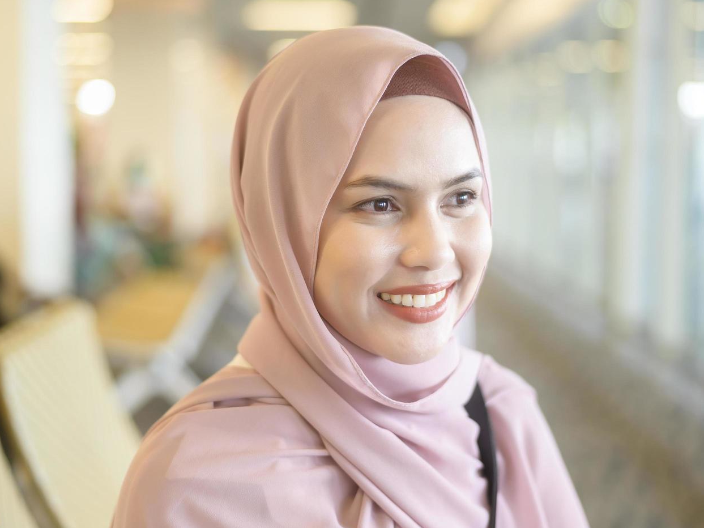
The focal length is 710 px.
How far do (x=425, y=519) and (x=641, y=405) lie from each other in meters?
3.79

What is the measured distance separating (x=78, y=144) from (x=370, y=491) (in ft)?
18.6

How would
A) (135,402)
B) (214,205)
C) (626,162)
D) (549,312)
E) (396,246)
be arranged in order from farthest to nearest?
(214,205)
(549,312)
(626,162)
(135,402)
(396,246)

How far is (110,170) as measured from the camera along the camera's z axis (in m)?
7.72

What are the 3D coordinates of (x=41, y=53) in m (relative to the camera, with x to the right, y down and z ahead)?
(-2.18, -1.48, 4.95)

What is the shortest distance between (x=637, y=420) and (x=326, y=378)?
3617 mm

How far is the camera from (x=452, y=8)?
10214 millimetres

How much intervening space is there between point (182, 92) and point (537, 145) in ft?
16.0

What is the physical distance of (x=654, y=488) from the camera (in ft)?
10.5

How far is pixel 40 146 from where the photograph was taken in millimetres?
5035

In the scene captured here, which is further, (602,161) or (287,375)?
(602,161)

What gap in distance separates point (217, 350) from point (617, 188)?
11.3ft

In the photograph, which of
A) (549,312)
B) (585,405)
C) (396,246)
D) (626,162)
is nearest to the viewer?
(396,246)

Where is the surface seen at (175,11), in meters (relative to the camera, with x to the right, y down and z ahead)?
(-2.23, -3.20, 8.93)

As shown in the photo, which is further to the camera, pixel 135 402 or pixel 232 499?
pixel 135 402

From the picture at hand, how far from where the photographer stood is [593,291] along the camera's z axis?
6.89 m

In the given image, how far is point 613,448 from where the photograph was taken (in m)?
3.71

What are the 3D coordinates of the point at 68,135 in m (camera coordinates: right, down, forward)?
(-2.19, -0.99, 5.44)

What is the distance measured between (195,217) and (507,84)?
5.33 m

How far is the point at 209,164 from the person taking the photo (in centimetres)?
1128

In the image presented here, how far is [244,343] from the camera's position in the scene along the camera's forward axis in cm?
104

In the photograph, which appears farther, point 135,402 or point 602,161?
point 602,161

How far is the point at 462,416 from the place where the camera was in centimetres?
103
